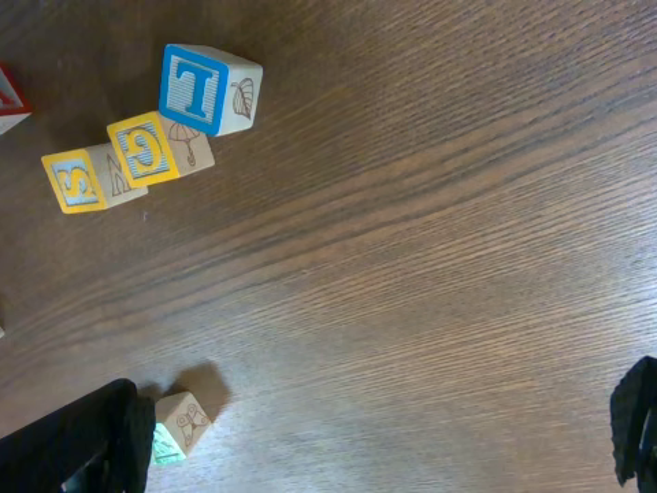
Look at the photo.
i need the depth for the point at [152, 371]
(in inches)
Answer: 12.3
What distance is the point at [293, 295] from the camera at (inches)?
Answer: 9.9
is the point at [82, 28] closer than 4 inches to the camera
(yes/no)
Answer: no
